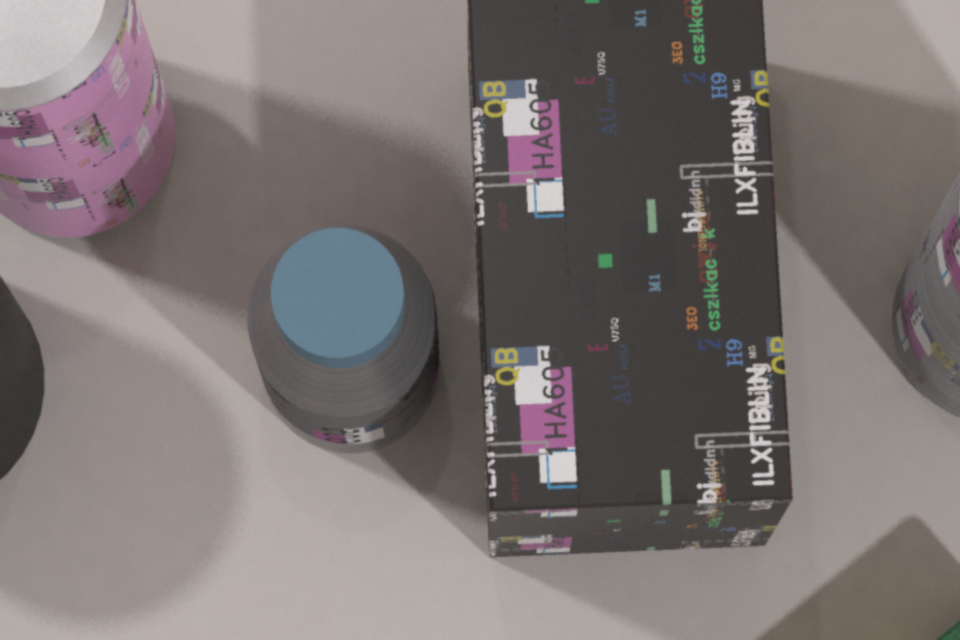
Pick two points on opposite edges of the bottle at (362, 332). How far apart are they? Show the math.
True size ≈ 4.3 cm
Edge pixels: (259, 367), (435, 309)
Apparent size = √((435 - 259)² + (367 - 309)²) = 185 px
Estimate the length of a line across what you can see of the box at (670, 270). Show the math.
True size ≈ 6.9 cm
Edge pixels: (477, 279), (778, 266)
Apparent size = √((778 - 477)² + (279 - 266)²) = 301 px
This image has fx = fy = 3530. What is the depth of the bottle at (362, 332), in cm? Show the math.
Depth = focal length × true size / apparent size = 3530 × 4.3 / 185 = 82.0 cm
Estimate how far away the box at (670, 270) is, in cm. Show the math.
Depth = focal length × true size / apparent size = 3530 × 6.9 / 301 = 80.9 cm
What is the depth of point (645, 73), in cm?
81.7
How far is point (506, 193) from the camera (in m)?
0.811
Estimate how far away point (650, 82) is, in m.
0.817
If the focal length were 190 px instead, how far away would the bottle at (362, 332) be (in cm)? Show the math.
Depth = focal length × true size / apparent size = 190 × 4.3 / 185 = 4.4 cm
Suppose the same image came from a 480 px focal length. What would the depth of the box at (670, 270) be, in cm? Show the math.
Depth = focal length × true size / apparent size = 480 × 6.9 / 301 = 11.0 cm
